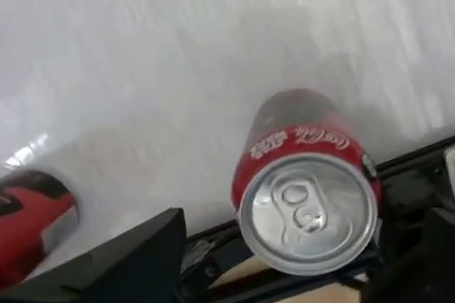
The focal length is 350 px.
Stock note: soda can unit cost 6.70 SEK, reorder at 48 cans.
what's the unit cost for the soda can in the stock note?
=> 6.70 SEK
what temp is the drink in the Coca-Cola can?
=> Can't tell the drink's temperature from a photo.
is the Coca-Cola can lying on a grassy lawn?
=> no, not on grass
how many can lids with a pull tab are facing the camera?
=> just one
